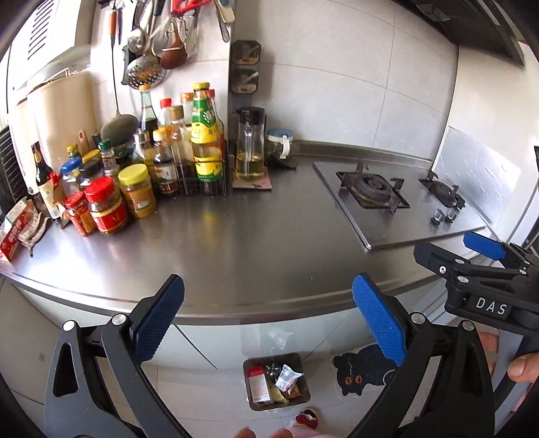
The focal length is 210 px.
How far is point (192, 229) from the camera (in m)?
0.41
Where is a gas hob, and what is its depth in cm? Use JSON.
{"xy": [398, 198], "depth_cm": 46.8}
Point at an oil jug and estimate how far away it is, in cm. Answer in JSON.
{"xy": [249, 148], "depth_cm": 50.0}
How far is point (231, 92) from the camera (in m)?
0.53
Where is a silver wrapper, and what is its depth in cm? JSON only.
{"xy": [288, 373], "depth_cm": 56.3}
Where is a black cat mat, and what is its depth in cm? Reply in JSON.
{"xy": [364, 370], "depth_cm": 79.1}
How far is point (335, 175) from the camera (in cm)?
62.1
